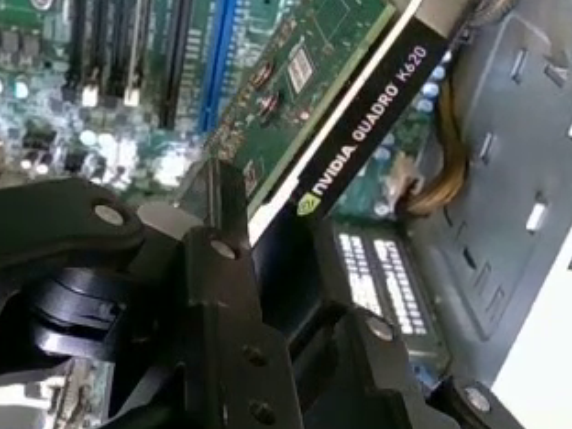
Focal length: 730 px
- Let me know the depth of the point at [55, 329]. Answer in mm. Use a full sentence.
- In this image, the depth of the point at [55, 329] is roughly 103 millimetres.
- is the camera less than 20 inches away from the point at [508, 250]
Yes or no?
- yes
